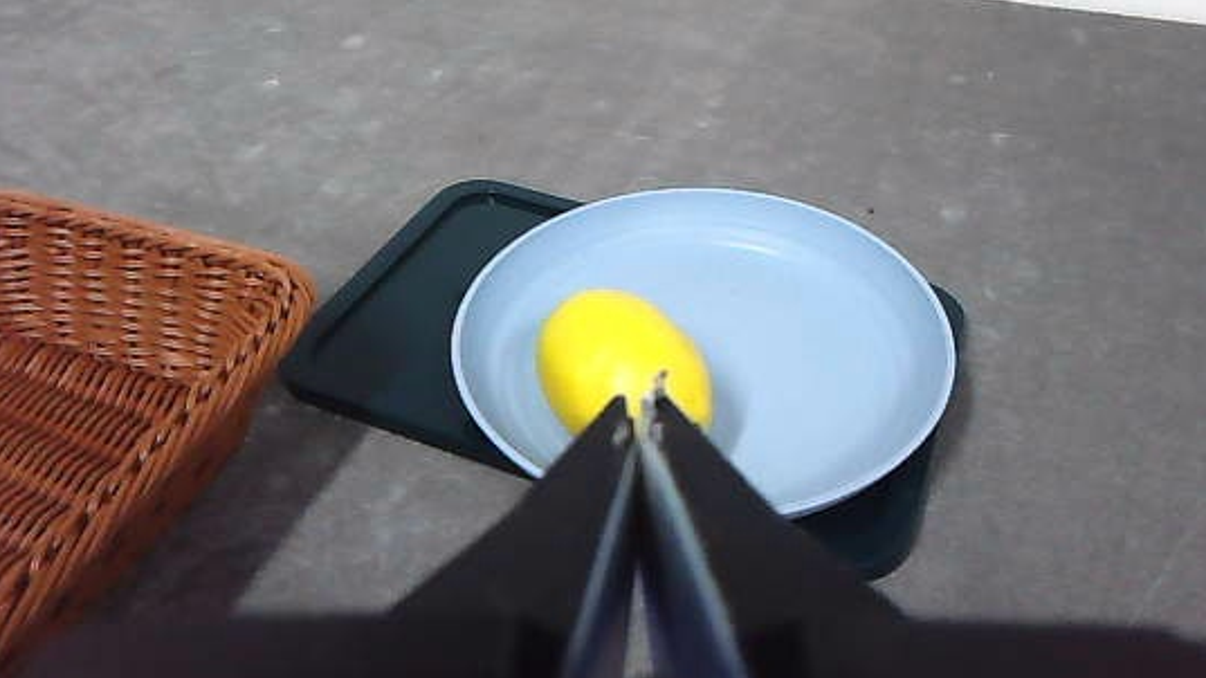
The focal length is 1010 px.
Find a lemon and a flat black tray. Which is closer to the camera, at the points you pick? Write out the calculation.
Lemon: pixel (605, 351), depth ≈ 35.9 cm
Flat black tray: pixel (387, 319), depth ≈ 45.8 cm
Depths: 35.9 < 45.8
Answer: lemon
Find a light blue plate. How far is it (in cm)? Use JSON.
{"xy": [847, 297], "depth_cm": 44.5}
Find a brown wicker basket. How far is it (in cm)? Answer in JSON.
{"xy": [39, 364], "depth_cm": 43.5}
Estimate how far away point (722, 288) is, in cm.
45.8
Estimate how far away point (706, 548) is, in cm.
9.0
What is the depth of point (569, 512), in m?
0.096
